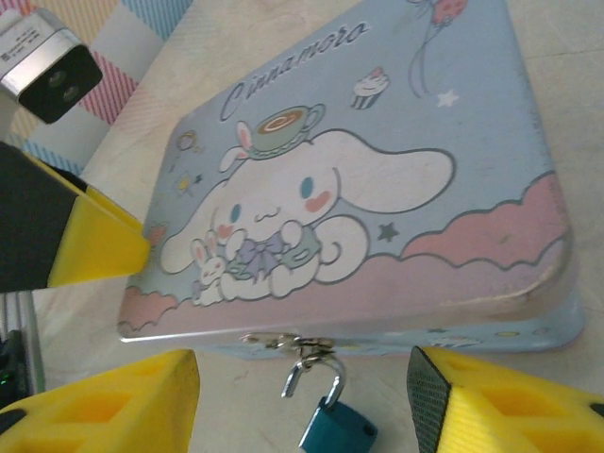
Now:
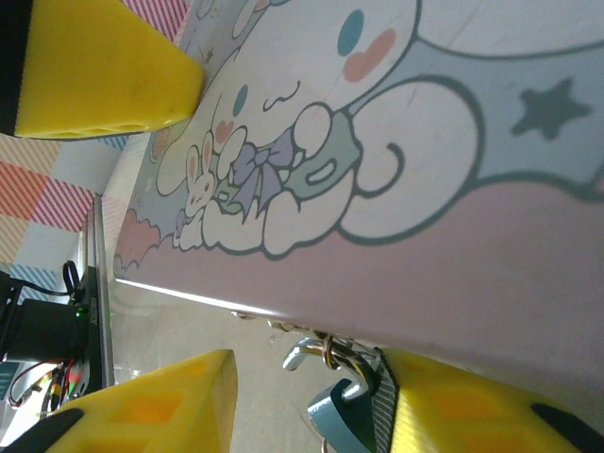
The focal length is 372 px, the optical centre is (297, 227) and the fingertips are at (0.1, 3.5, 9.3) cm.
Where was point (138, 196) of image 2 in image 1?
[138, 276]
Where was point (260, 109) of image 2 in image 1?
[253, 220]
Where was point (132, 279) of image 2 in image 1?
[150, 335]
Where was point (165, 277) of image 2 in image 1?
[192, 326]
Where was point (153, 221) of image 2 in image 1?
[164, 291]
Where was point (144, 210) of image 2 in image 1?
[150, 285]
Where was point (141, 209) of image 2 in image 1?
[145, 284]
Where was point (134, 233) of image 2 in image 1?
[141, 303]
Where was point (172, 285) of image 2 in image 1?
[199, 329]
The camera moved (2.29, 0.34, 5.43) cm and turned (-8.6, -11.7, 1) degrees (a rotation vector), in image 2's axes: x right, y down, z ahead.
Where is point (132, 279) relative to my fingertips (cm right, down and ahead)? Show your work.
Same point in image 1: (150, 335)
Lens distortion: small
Corrected for the turn = (150, 335) rotated by (8.6, 11.7, -1) degrees = (237, 274)
Disparity in x = 237 - 132 = 105 px
Pixels from centre = 237 - 297 = -60 px
Depth = (focal length * move right - pixels from centre * move ahead) / disparity = (372 * 2.29 - (-60) * 5.43) / 105 = (851.88 - (-325.8)) / 105 = 1177.68 / 105 = 11.2 cm
Right of the camera = (x - centre x) * depth / focal length = (132 - 297) * 11.2 / 372 = -5.0 cm
Down from the camera = (y - centre y) * depth / focal length = (279 - 227) * 11.2 / 372 = 1.6 cm
From the fingertips = (right, down, depth) - fingertips = (-5.0, 1.6, 11.2) - (0.1, 3.5, 9.3) = (-5.1, -1.9, 1.9) cm
Between the fingers? no
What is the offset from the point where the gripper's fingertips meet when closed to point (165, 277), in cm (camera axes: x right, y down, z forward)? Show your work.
Same point in image 1: (192, 326)
Lens distortion: small
Corrected for the turn = (192, 326) rotated by (8.6, 11.7, -1) degrees = (274, 267)
Disparity in x = 274 - 165 = 109 px
Pixels from centre = 274 - 297 = -23 px
Depth = (focal length * move right - pixels from centre * move ahead) / disparity = (372 * 2.29 - (-23) * 5.43) / 109 = (851.88 - (-124.89)) / 109 = 976.77 / 109 = 9.0 cm
Right of the camera = (x - centre x) * depth / focal length = (165 - 297) * 9.0 / 372 = -3.2 cm
Down from the camera = (y - centre y) * depth / focal length = (277 - 227) * 9.0 / 372 = 1.2 cm
From the fingertips = (right, down, depth) - fingertips = (-3.2, 1.2, 9.0) - (0.1, 3.5, 9.3) = (-3.3, -2.3, -0.3) cm
Between the fingers? no
